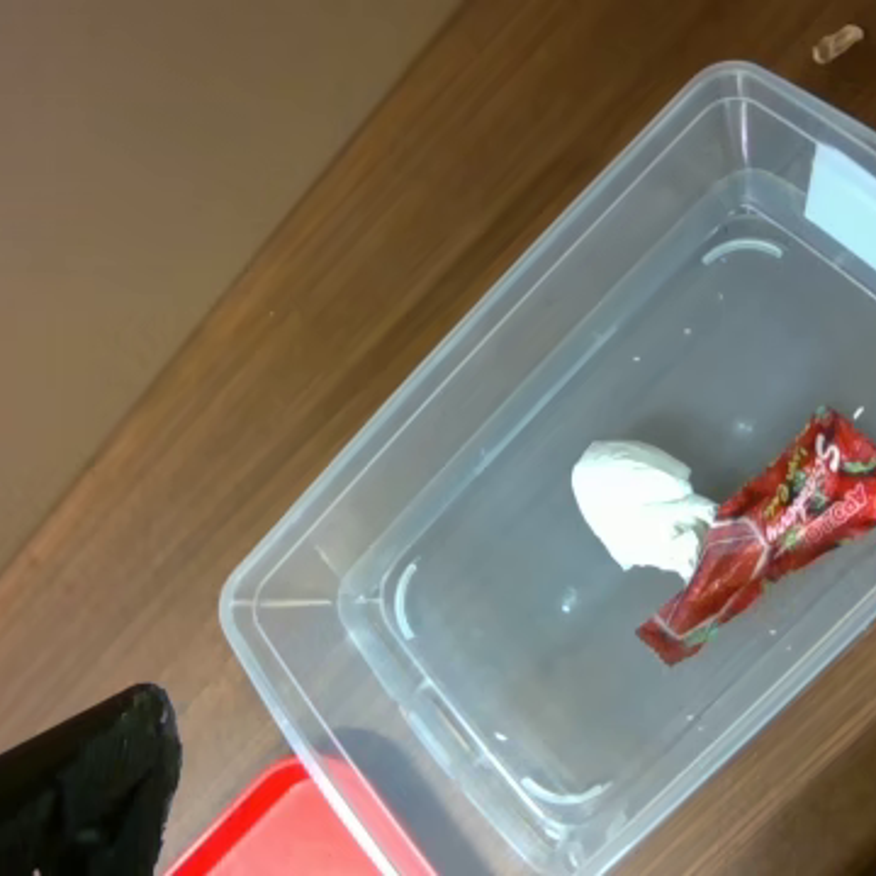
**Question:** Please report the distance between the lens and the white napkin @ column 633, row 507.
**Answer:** roughly 13.8 inches

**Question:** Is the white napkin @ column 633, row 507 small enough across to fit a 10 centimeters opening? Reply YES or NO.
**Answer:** YES

